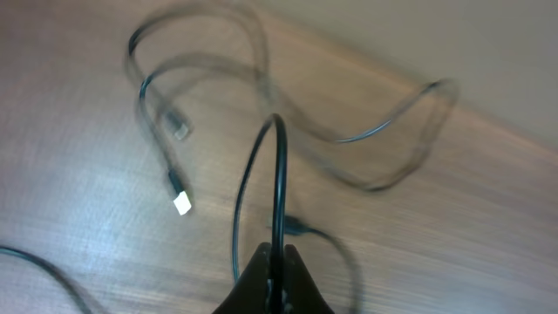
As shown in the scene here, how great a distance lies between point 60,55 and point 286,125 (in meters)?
0.189

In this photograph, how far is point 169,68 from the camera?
24.1cm

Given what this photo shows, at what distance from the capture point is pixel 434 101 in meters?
0.312

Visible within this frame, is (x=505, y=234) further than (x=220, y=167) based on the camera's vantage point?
Yes

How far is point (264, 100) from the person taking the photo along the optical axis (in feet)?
0.841

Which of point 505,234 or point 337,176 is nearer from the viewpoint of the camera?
point 337,176

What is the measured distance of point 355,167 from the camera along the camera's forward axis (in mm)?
261

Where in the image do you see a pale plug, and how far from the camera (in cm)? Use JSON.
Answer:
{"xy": [182, 205], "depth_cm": 21.3}

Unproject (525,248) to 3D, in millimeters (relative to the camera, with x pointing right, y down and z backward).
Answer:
(253, 93, -288)

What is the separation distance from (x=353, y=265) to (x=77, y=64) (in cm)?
27.6

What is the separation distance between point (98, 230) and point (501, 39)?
356 millimetres

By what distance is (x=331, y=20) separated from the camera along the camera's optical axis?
272 mm

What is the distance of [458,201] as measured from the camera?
0.282 meters

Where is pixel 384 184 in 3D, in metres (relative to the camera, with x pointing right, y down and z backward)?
(0.098, 0.025, -0.265)

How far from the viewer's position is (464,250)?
0.267 m

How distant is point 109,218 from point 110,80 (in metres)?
0.109

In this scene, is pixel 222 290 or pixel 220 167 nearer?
pixel 222 290

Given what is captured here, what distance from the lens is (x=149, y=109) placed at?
22.7 cm
